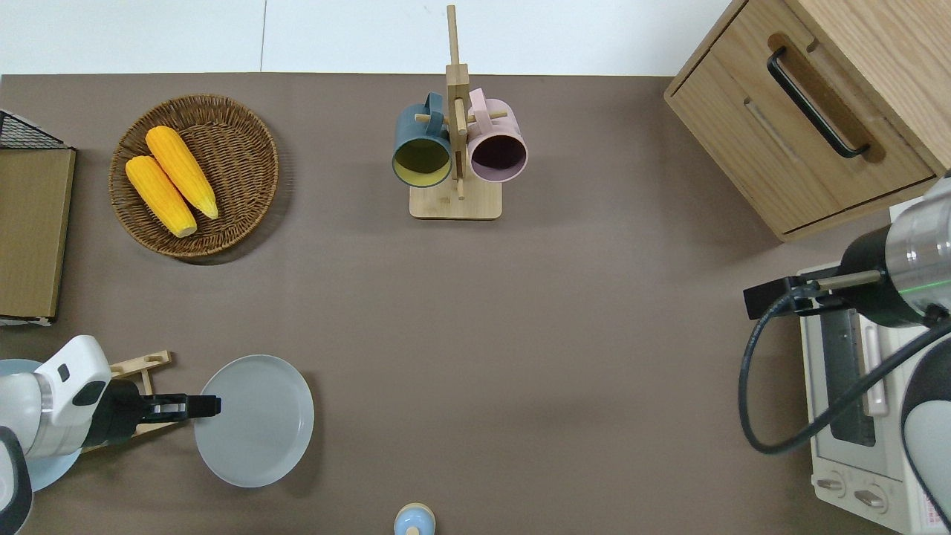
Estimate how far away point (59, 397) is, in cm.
51.8
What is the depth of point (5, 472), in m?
0.447
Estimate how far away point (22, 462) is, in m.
0.469
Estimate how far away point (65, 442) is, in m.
0.529
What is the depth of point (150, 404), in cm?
60.6
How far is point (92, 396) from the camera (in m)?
0.532
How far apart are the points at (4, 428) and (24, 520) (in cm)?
8.4
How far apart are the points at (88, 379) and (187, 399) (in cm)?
11.9
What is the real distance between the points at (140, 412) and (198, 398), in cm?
6.8
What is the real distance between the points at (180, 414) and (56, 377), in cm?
13.3
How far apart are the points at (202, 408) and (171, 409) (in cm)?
5.2
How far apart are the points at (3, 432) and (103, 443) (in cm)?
12.2
